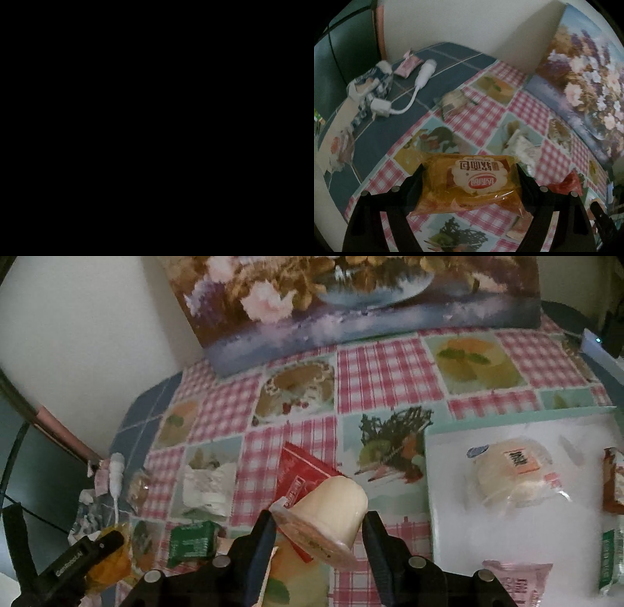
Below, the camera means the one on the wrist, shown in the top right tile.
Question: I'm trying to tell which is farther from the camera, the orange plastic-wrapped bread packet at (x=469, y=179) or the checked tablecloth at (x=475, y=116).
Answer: the checked tablecloth

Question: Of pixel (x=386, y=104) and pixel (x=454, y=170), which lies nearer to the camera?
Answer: pixel (x=454, y=170)

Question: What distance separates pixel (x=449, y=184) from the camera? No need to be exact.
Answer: 8 cm

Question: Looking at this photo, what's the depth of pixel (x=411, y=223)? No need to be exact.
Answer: 13 cm

